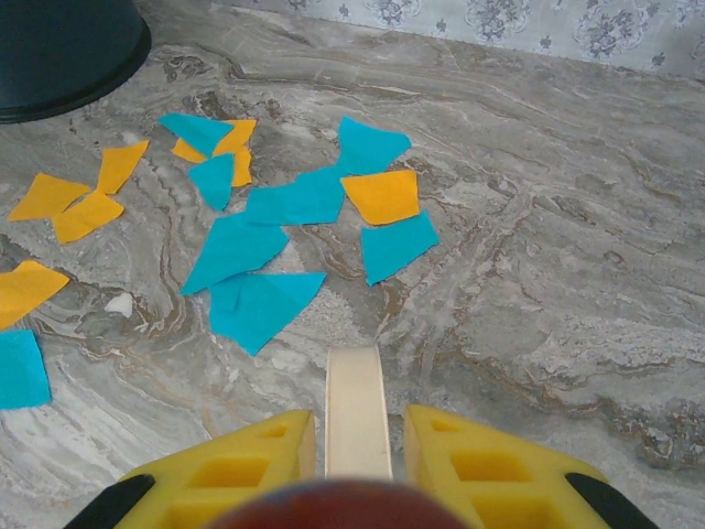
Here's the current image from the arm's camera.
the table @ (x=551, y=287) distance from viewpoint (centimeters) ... 32
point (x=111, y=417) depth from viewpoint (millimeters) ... 271
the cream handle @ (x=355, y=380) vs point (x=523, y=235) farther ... point (x=523, y=235)
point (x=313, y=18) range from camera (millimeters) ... 522
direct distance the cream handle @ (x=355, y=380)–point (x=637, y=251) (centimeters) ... 33
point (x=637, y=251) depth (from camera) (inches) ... 13
